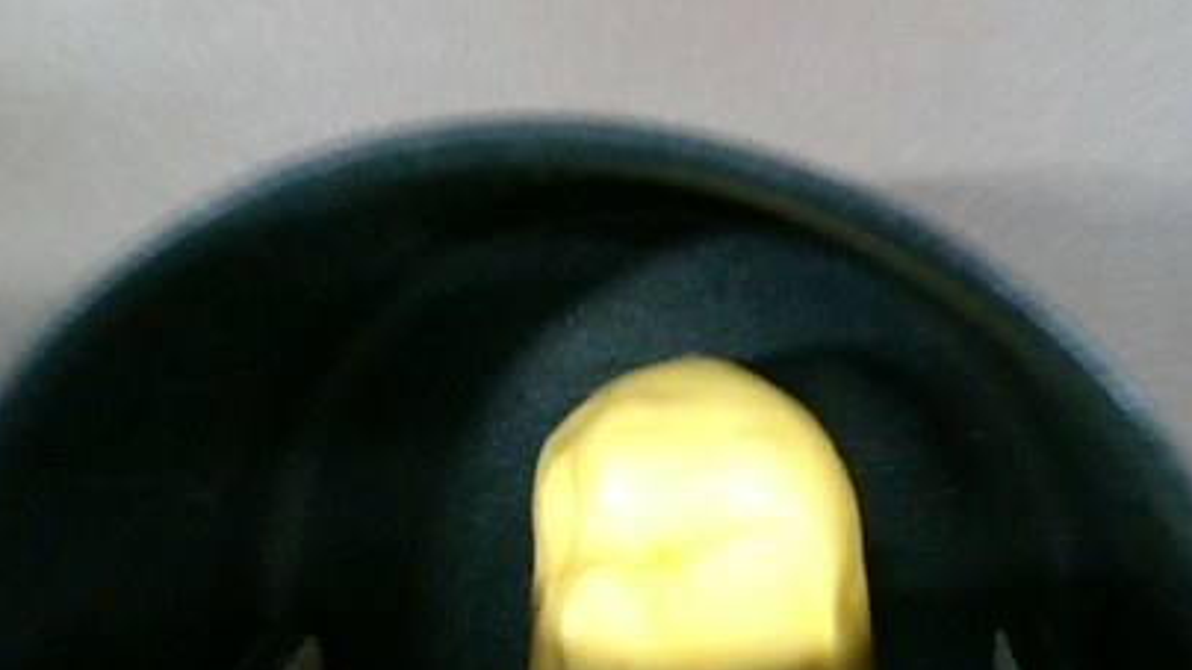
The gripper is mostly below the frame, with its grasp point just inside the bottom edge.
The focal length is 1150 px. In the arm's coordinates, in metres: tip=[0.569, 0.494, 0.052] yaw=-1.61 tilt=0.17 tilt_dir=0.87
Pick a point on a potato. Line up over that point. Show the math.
Potato: at (694, 633)
Going straight down, the gripper lands at: (661, 653)
Gap right in the image ≈ 0.007 m
Gap up in the image ≈ 0.008 m
Image right, in the arm's axes = (cos(yaw), sin(yaw)) = (cos(-1.61), sin(-1.61)) = (-0.039, -0.999)
Image up, in the arm's axes = (-sin(yaw), cos(yaw)) = (0.999, -0.039)
Move = gap right × image right + gap up × image up = 0.007 × (-0.039, -0.999) + 0.008 × (0.999, -0.039) = (0.008, -0.007) m
Target = tip + move = (0.569, 0.494) + (0.008, -0.007) = (0.577, 0.487) m
Distance to move = √(0.008² + (-0.007)²) = 0.011 m
Lined up before moving (within 0.02 m)? 0.011 < 0.02, so yes
